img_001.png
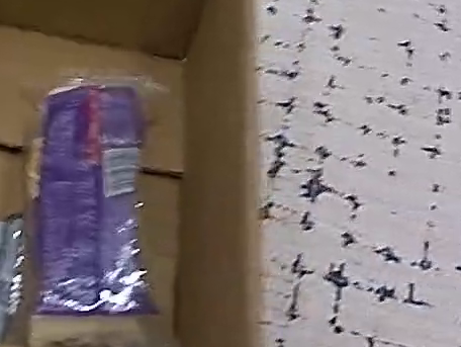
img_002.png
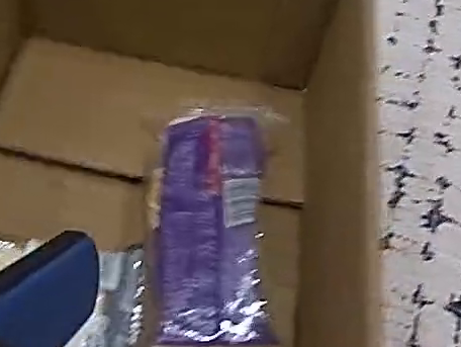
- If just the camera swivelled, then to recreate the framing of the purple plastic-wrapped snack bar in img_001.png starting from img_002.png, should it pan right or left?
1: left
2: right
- 2
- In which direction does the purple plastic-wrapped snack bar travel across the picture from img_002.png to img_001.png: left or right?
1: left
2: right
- 1
